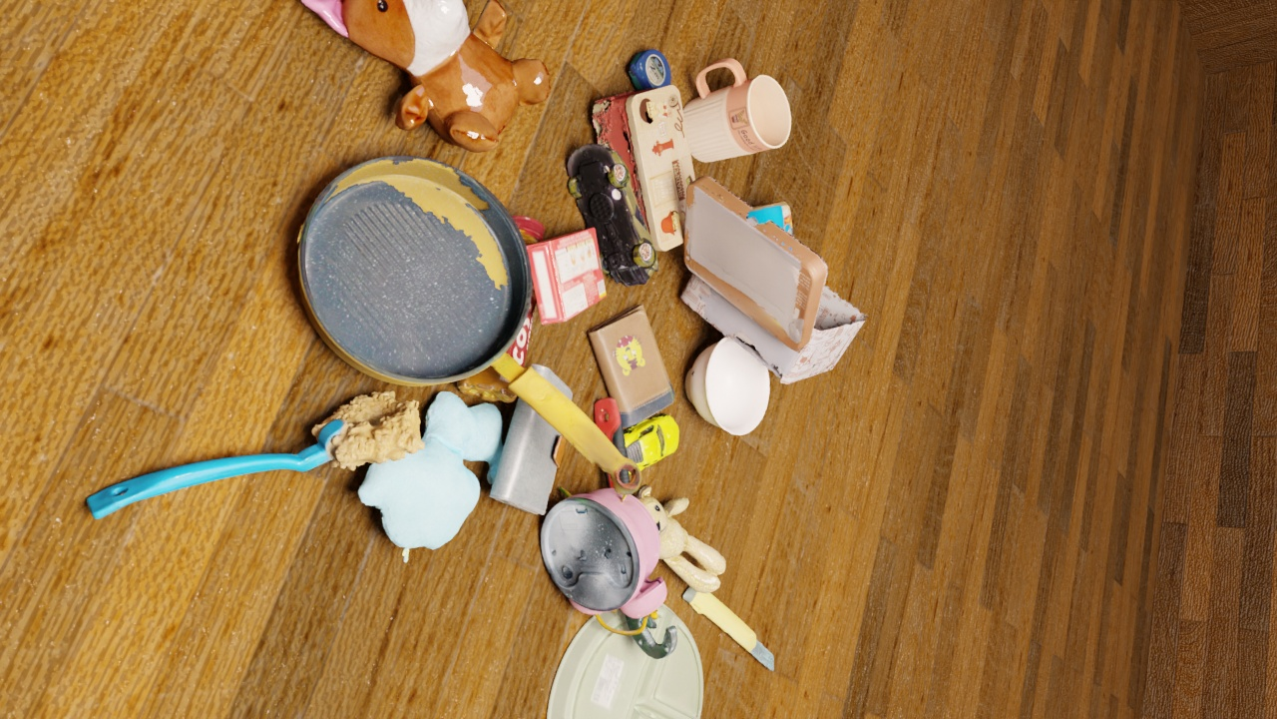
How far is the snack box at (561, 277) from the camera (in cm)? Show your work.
Endpoints: (558, 236), (573, 317)
Actual span ≈ 8.1 cm
Span in the image = sqrt((573 - 558)^2 + (317 - 236)^2) = 82 px
Focal length ≈ 920 px
Distance from the camera = focal length * actual span / span in the image = 920 * 8.1 / 82 = 90.9 cm
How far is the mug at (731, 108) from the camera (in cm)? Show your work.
Endpoints: (682, 112), (791, 112)
Actual span ≈ 12.9 cm
Span in the image = 791 - 682 = 109 px
Distance from the camera = focal length * actual span / span in the image = 920 * 12.9 / 109 = 108.9 cm
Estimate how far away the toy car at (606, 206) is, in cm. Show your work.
Endpoints: (582, 146), (645, 283)
Actual span ≈ 15.9 cm
Span in the image = sqrt((645 - 582)^2 + (283 - 146)^2) = 151 px
Distance from the camera = focal length * actual span / span in the image = 920 * 15.9 / 151 = 96.9 cm
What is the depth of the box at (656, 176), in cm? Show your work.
Endpoints: (632, 92), (665, 252)
Actual span ≈ 17.9 cm
Span in the image = sqrt((665 - 632)^2 + (252 - 92)^2) = 163 px
Distance from the camera = focal length * actual span / span in the image = 920 * 17.9 / 163 = 101.0 cm
